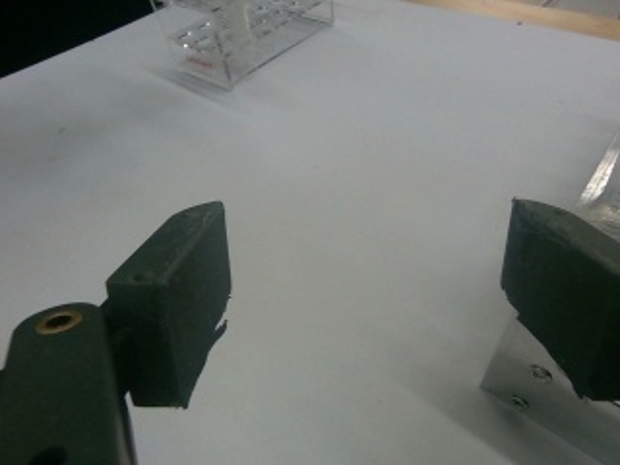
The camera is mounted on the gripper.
Between the surface at (433, 446) and the surface at (462, 225), the greater distance from the camera belongs to the surface at (462, 225).
The camera's distance to the surface at (272, 219) is greater than its distance to the surface at (254, 402) by 3.0 inches.
From the lens, the surface at (421, 322) is about 8.2 inches away.
The photo places the surface at (103, 152) at a depth of 13.5 inches.
From the viewpoint of this photo, the surface at (400, 310) is 8.4 inches away.
The straight-line distance between the surface at (272, 219) and the surface at (103, 152) is 6.5 inches.
The actual distance between the surface at (462, 225) and the surface at (254, 402) is close to 5.9 inches.
